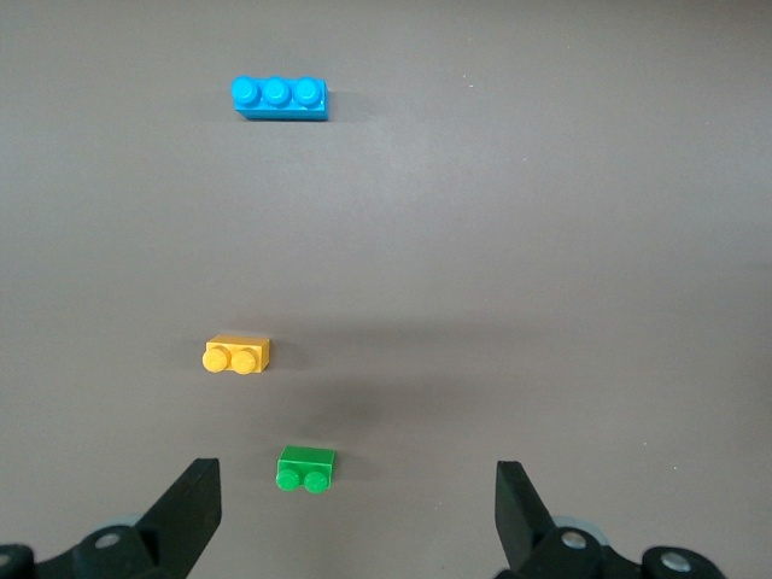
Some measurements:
Operator: Should the TCP slide left or right to align with the green brick at <306, 467>?
Robot: left
Operator: Forward gap along the tool axis between gripper tips and the blue brick at <279, 99>? In meters, please.
Robot: 0.327
Operator: How much more forward travel do the fingers need to be level with the yellow block at <238, 355>? In meters, please.
Robot: 0.342
Operator: Should the end effector go left or right so it's aligned with the yellow block at <238, 355>?
Robot: left
Operator: How far do I need to slide sideways to line up with the blue brick at <279, 99>? In meters, please.
Robot: left by 0.102
Operator: Which one, up or down in the camera frame, makes the tool point straight at the blue brick at <279, 99>?
Robot: up
